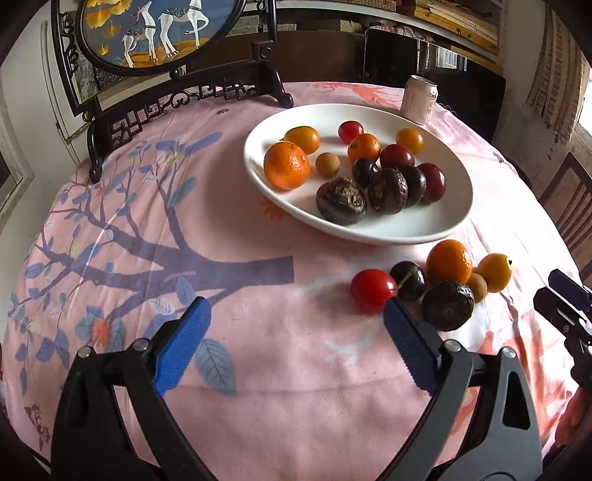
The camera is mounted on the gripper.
The real-world distance between the surface at (x=269, y=109) and the surface at (x=195, y=276) is approximately 33 centimetres.
The surface at (x=161, y=152) is at a depth of 28 centimetres.
Of the two, the surface at (x=367, y=410) and the surface at (x=275, y=300), the farther is the surface at (x=275, y=300).
Measured from the camera, the surface at (x=262, y=53) is 33 centimetres away.
Of the surface at (x=335, y=91) and the surface at (x=269, y=109), the lower depth value goes to the surface at (x=269, y=109).
The photo places the surface at (x=195, y=276) at a depth of 16 centimetres.
The actual distance between the surface at (x=367, y=410) and the surface at (x=262, y=53) is close to 52 centimetres.
A straight line from the surface at (x=275, y=300) to the surface at (x=161, y=152) would be 28 centimetres long.
